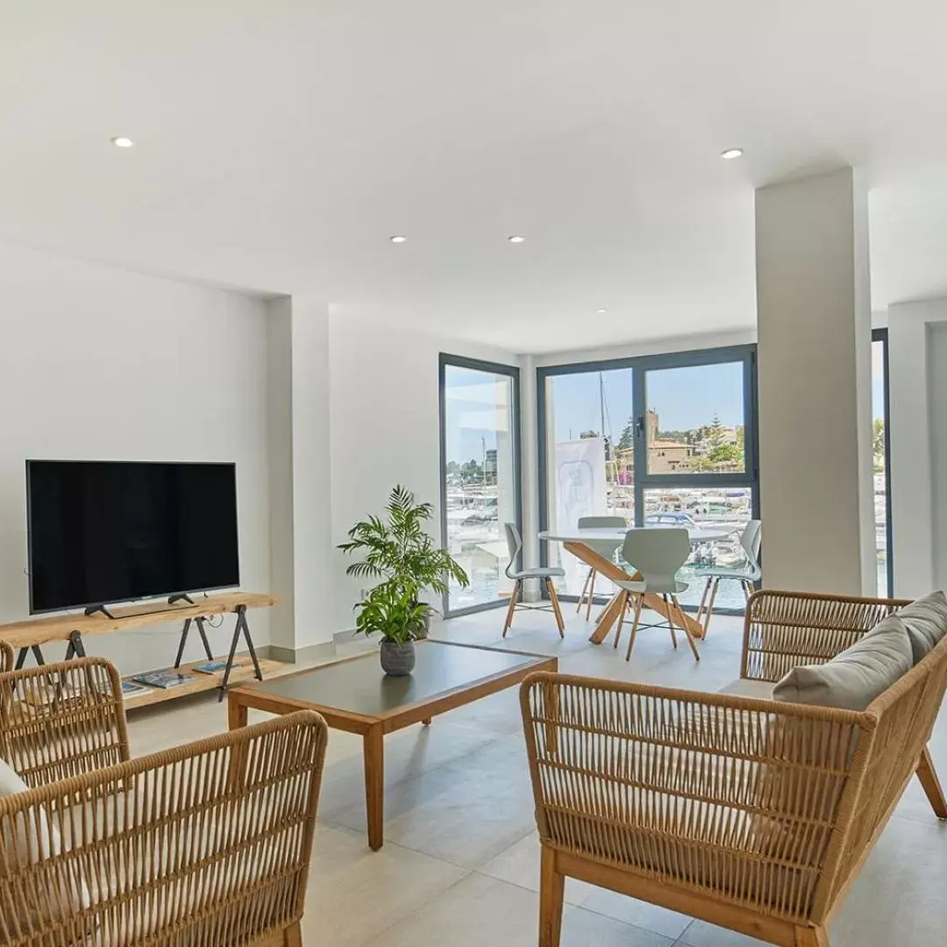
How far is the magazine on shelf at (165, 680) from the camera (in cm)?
438.7
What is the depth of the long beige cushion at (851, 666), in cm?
173.6
